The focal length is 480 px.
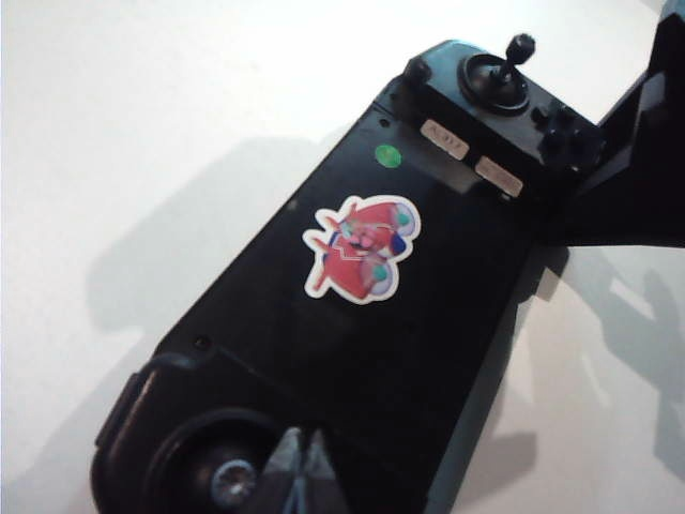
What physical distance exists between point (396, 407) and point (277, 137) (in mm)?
116

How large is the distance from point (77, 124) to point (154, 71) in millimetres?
38

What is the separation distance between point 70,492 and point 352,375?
78mm

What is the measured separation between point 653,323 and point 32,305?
0.811 feet

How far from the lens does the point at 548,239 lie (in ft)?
0.634

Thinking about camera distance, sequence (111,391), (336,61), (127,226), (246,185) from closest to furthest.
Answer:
(111,391) < (127,226) < (246,185) < (336,61)

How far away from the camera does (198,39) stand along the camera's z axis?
200 mm

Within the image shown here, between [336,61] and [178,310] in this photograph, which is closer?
[178,310]

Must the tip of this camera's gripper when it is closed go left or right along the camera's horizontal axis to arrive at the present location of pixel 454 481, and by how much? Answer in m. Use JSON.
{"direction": "right", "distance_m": 0.043}

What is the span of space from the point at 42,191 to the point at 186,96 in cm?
6.3

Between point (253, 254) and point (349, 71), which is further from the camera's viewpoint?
point (349, 71)

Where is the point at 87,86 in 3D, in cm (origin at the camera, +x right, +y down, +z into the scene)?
(-9.4, -6.1, 17.3)

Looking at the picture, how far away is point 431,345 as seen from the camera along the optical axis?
145 millimetres

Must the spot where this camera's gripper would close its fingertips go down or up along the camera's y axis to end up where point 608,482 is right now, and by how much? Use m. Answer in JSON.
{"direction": "down", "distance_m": 0.046}

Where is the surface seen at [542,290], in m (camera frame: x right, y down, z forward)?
(0.083, 0.014, 0.211)

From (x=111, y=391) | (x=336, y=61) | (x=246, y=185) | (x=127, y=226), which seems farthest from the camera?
(x=336, y=61)

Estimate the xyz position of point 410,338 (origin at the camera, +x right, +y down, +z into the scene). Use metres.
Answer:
(0.017, 0.024, 0.143)

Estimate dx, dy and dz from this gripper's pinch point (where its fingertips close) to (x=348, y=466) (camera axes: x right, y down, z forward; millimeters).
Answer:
(8, 13, 24)

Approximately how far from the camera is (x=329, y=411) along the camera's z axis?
0.124 metres

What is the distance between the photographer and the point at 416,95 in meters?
0.186

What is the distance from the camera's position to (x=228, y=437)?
0.109 meters

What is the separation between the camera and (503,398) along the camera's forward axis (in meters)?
0.182

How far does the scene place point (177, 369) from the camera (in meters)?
0.110

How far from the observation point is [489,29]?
27.7 centimetres

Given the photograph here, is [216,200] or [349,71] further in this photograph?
[349,71]

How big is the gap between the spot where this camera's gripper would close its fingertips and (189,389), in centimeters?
3.2

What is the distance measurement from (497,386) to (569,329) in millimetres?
49
